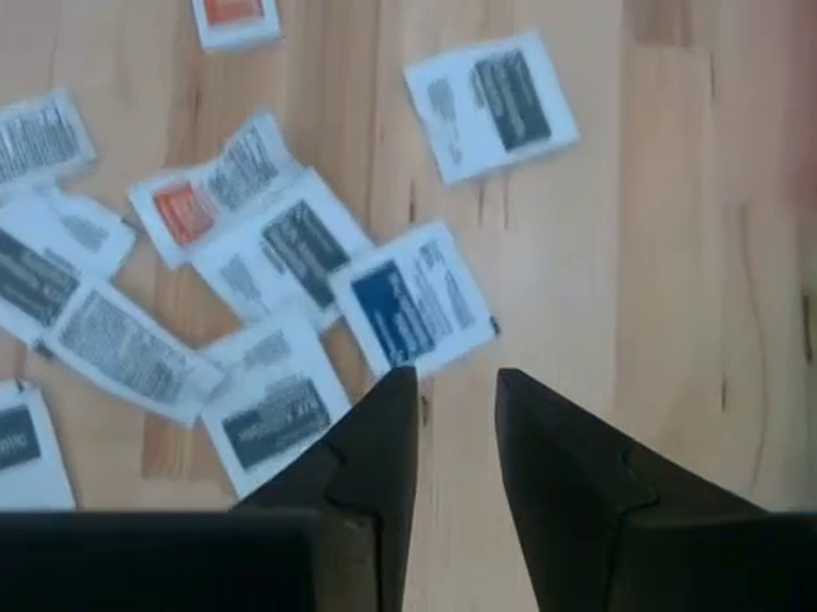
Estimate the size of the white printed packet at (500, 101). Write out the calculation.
Actual size ≈ 5.6 cm
Endpoints: (425, 127), (558, 82)
Size in pixels = √((558 − 425)² + (127 − 82)²) = 140 px
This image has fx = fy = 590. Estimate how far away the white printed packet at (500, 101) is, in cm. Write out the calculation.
Depth = focal length × actual size / size in pixels = 590 × 5.6 / 140 = 23.6 cm
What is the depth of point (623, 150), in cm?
23.2
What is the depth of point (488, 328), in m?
0.223
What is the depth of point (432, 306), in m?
0.222
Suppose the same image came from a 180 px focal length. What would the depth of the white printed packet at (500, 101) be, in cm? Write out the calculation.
Depth = focal length × actual size / size in pixels = 180 × 5.6 / 140 = 7.2 cm
